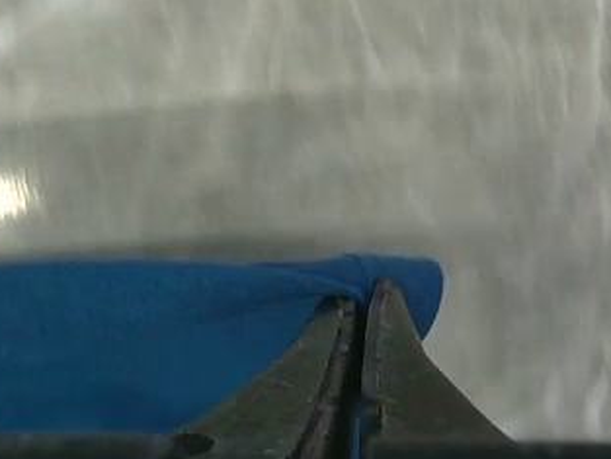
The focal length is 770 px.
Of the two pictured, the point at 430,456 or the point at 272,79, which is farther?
the point at 272,79

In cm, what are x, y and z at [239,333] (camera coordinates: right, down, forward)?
(-1.8, 2.9, 22.2)

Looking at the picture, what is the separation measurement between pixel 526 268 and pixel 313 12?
102 mm

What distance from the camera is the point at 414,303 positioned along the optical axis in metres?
0.227

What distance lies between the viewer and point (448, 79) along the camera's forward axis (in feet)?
0.762

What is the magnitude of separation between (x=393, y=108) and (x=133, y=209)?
0.081 metres

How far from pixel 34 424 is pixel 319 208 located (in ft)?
0.326

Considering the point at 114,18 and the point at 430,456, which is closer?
the point at 430,456

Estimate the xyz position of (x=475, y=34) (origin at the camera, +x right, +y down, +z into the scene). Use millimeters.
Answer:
(53, -61, 233)

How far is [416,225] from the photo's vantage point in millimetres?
232

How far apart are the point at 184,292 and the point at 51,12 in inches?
3.38

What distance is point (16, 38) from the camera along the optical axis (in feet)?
0.719

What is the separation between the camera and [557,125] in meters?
0.237

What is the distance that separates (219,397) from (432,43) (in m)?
0.122

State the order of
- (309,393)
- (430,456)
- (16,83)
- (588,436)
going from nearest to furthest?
1. (430,456)
2. (309,393)
3. (16,83)
4. (588,436)

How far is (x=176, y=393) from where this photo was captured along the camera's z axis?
22.3cm

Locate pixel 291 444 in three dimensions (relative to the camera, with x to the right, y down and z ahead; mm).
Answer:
(-1, 21, 77)

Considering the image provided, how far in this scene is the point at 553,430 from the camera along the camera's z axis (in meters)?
0.239

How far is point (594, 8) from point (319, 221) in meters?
0.113

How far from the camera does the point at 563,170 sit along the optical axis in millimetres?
237

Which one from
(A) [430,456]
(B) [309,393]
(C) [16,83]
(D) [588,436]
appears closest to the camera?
(A) [430,456]

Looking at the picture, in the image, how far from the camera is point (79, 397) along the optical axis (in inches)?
8.73

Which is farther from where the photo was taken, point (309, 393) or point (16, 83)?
point (16, 83)
